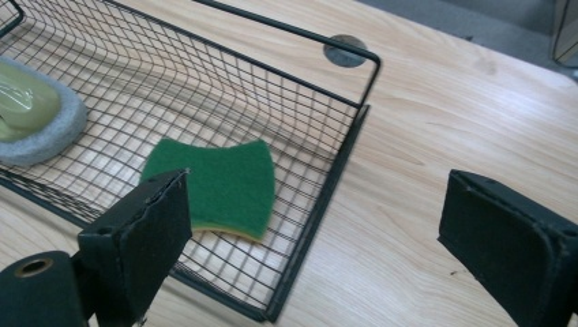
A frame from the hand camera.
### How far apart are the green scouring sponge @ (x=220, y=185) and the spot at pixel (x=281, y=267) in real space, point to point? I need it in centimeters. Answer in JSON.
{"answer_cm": 7.6}

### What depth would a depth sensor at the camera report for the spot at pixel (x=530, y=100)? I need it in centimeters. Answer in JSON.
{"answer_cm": 30.6}

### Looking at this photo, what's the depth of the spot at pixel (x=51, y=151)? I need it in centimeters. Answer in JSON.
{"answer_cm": 23.9}

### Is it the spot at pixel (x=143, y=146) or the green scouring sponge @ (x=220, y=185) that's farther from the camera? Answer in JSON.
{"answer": "spot at pixel (x=143, y=146)"}

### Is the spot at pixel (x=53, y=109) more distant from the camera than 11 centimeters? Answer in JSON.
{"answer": true}

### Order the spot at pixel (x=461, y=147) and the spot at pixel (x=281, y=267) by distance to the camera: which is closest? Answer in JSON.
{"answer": "spot at pixel (x=281, y=267)"}

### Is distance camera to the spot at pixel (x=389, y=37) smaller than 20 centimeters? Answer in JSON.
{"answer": false}

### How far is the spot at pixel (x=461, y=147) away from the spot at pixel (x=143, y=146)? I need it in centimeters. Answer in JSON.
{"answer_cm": 28.8}

